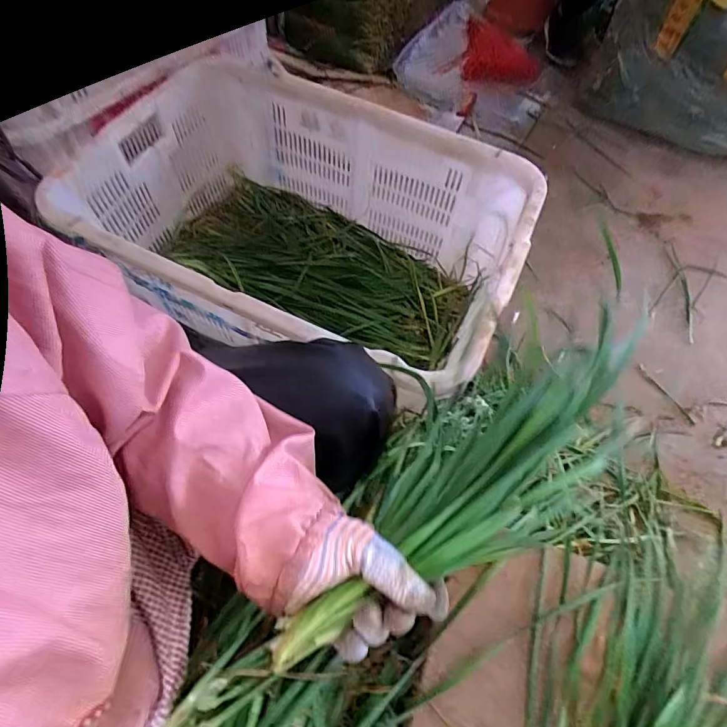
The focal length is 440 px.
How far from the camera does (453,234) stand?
0.92 metres

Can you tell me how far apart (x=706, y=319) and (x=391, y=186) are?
86.2 cm

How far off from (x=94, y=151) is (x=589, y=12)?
2355 millimetres

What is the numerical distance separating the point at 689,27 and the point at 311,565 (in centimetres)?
167.4

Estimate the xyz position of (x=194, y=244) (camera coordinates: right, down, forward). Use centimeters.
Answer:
(-33.8, -23.8, 87.2)

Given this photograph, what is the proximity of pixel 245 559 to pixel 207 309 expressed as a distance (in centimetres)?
44.2

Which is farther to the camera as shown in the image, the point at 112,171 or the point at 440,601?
the point at 112,171

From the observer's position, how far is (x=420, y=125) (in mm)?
739

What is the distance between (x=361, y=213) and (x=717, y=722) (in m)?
0.92

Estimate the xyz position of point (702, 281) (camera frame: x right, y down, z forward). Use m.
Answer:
(0.889, -0.214, 1.140)

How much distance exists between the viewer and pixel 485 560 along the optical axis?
16.83 inches

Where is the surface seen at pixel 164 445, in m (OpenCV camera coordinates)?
(-0.142, 0.059, 0.311)

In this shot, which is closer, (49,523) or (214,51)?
(49,523)

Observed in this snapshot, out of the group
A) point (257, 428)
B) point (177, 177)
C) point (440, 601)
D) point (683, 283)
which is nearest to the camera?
point (440, 601)

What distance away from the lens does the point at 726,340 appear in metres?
1.06

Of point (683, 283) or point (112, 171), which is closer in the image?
point (112, 171)

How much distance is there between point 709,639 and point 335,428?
405mm

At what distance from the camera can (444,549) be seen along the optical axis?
30.5 centimetres

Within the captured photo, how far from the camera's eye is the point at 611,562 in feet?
1.44

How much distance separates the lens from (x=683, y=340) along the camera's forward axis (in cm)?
104.0

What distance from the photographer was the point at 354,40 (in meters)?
1.16

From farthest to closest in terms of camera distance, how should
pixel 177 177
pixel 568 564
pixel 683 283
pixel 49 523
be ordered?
pixel 683 283 > pixel 177 177 > pixel 568 564 > pixel 49 523

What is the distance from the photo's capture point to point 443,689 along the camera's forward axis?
1.233ft
